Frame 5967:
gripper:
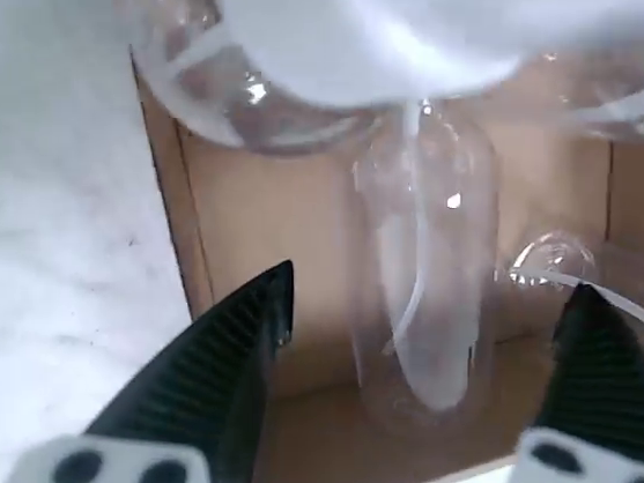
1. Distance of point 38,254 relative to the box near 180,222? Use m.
0.041
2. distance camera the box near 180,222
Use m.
0.160
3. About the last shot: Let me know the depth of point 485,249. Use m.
0.184
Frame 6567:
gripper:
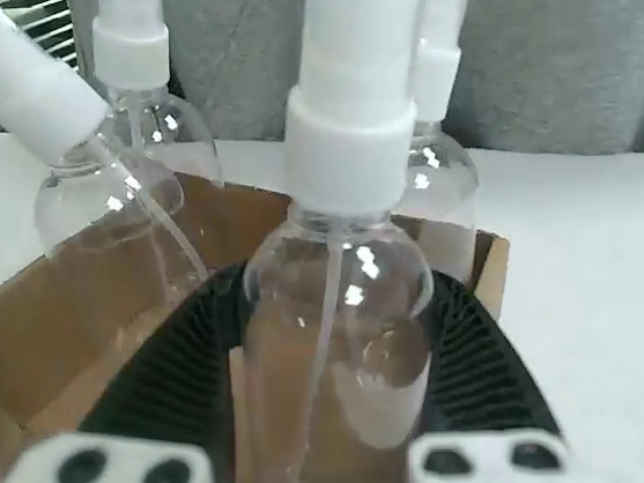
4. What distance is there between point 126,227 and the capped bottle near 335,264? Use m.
0.076
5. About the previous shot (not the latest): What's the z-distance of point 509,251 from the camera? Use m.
0.192
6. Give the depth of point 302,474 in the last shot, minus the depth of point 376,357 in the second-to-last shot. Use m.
-0.050
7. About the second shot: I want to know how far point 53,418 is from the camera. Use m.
0.195
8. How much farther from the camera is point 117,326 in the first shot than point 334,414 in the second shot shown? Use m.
0.042
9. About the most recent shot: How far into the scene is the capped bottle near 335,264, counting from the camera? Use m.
0.109
